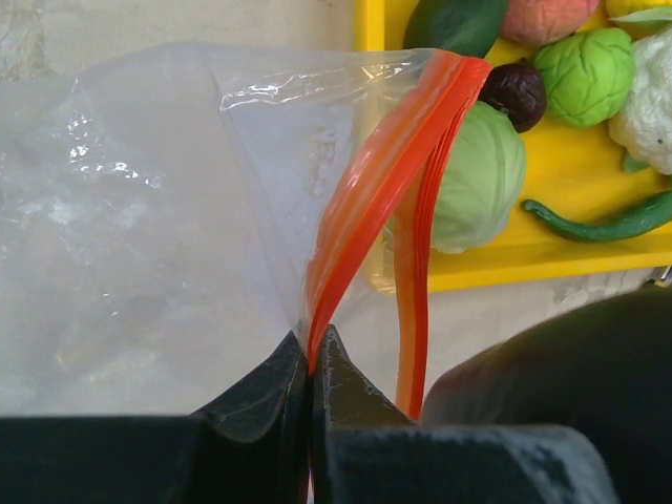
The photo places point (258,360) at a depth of 0.329 m.
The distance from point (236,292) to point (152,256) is 0.060 m.
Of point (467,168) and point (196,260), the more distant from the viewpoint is point (196,260).
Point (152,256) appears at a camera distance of 0.297 m.
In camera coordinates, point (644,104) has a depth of 0.323 m.
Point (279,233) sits 0.308 m from the camera.
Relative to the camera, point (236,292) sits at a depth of 0.314 m.
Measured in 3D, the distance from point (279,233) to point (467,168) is 0.128 m.
